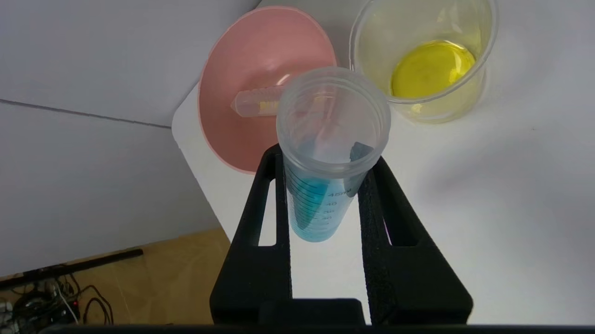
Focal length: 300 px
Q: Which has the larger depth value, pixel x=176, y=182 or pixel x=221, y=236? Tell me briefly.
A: Of the pair pixel x=176, y=182 and pixel x=221, y=236, the one farther out is pixel x=221, y=236.
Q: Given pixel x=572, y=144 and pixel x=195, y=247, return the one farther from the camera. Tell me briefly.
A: Of pixel x=572, y=144 and pixel x=195, y=247, the one farther from the camera is pixel x=195, y=247.
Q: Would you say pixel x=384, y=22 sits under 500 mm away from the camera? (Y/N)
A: Y
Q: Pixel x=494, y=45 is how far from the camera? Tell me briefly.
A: From where the picture was taken, pixel x=494, y=45 is about 245 mm away.
